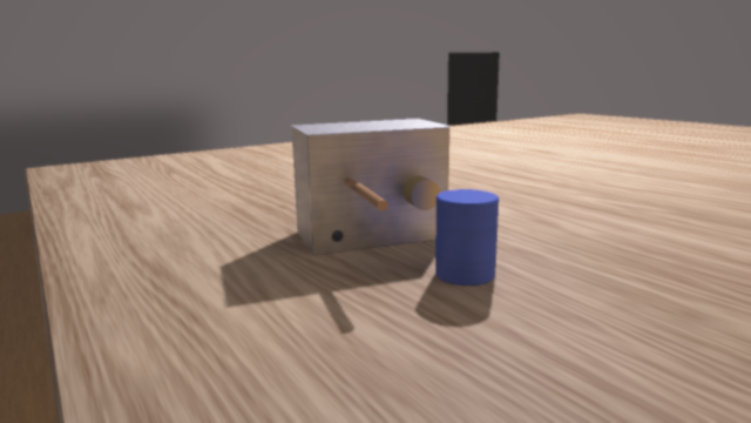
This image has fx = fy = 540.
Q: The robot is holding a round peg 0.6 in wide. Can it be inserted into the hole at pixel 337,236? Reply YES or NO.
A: NO
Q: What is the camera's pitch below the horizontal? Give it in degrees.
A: around 15°
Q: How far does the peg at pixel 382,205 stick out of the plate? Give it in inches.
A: around 2.2 in
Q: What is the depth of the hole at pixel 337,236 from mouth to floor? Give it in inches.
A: around 0.5 in
